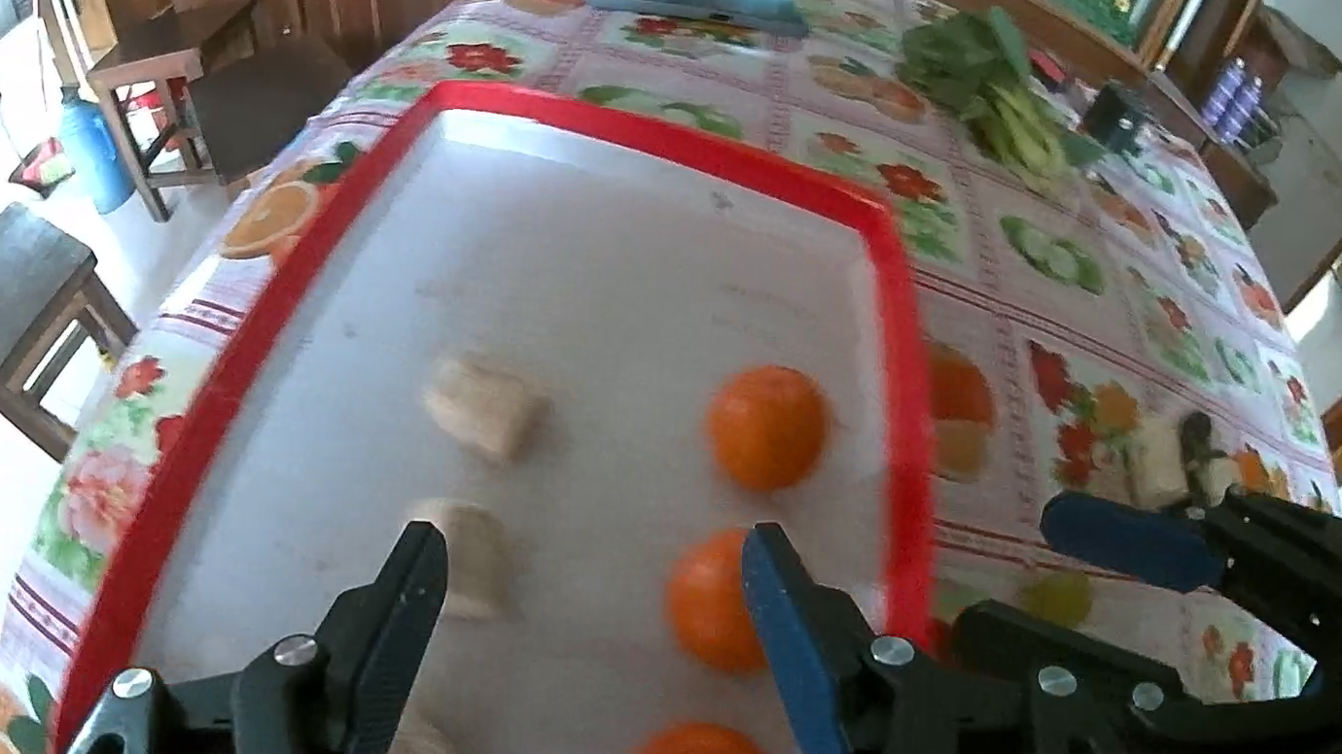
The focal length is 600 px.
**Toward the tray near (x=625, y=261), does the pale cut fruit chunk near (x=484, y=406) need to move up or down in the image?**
up

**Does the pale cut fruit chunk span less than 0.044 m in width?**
yes

